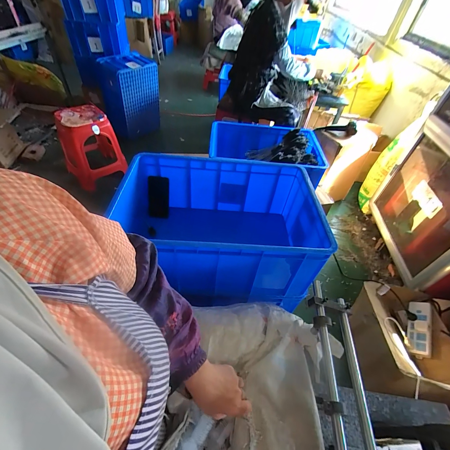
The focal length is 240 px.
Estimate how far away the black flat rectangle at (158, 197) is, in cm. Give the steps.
Endpoints: (158, 176), (158, 218)
Physical span ~ 16.6 cm
Span in pixels = 218 - 176 = 42 px
Depth = focal length * physical span / span in pixels = 240 * 16.6 / 42 = 94.9 cm
